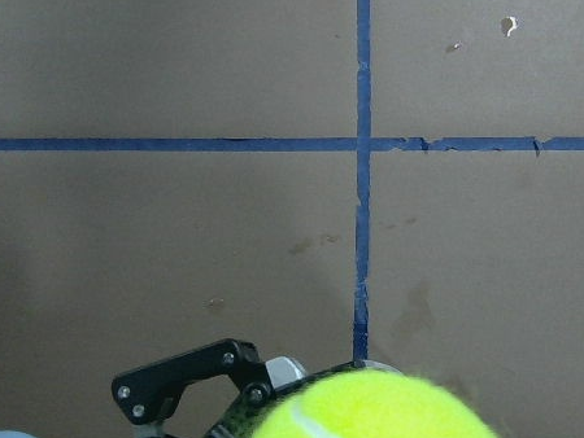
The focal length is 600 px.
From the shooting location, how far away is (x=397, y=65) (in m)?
0.459

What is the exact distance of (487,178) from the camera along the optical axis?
43.8cm

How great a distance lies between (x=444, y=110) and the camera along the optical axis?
1.474ft

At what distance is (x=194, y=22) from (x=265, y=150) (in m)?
0.119

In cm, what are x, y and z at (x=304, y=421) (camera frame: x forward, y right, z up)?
(14.1, 0.3, -4.8)

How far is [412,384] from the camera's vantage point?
0.530ft

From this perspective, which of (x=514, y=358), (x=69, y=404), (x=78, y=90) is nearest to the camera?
(x=514, y=358)

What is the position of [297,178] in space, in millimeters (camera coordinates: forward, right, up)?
(457, 5, 31)

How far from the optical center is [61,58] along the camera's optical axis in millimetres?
494

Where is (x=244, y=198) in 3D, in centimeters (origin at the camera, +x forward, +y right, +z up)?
(46.0, -3.6, 1.5)

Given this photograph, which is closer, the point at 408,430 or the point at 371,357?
the point at 408,430

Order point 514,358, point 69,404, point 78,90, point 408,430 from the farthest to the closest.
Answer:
point 78,90 > point 69,404 > point 514,358 > point 408,430

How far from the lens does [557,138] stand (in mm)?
436

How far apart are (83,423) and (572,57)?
45.6cm

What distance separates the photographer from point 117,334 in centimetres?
45.8

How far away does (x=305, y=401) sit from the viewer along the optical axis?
0.148 metres

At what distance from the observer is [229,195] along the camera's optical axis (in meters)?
0.462

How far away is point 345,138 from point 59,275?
245mm

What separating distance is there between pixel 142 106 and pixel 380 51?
190 millimetres

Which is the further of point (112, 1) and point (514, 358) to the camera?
point (112, 1)

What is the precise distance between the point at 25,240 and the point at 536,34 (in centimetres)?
42.2

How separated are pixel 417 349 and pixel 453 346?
2.6cm
